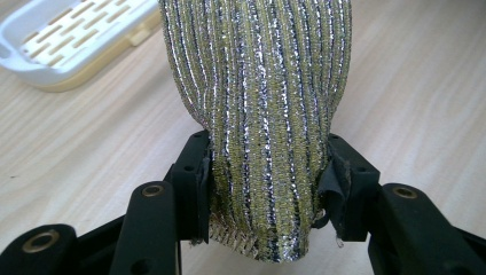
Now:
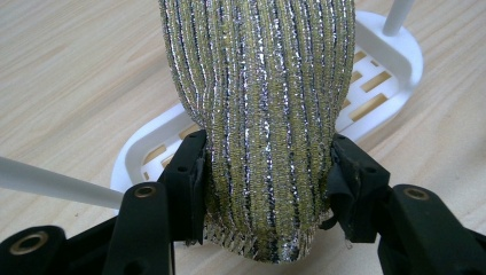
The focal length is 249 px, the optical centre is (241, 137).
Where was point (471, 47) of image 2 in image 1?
out of view
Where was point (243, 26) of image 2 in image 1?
moved
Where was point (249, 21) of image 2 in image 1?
moved
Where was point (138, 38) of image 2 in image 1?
out of view
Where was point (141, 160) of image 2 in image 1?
[19, 42]
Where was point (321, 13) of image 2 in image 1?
moved
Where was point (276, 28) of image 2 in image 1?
moved
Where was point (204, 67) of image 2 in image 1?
moved
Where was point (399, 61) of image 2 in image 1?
out of view
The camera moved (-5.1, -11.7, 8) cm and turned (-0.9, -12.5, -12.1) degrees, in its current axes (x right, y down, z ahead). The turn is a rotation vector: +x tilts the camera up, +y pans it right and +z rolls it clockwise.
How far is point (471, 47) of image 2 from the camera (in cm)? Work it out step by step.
In image 1: out of view, so can't triangulate
Depth ≈ 14.6 cm
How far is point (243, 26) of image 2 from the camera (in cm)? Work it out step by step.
In image 1: it moved, so can't triangulate
Depth ≈ 7.5 cm
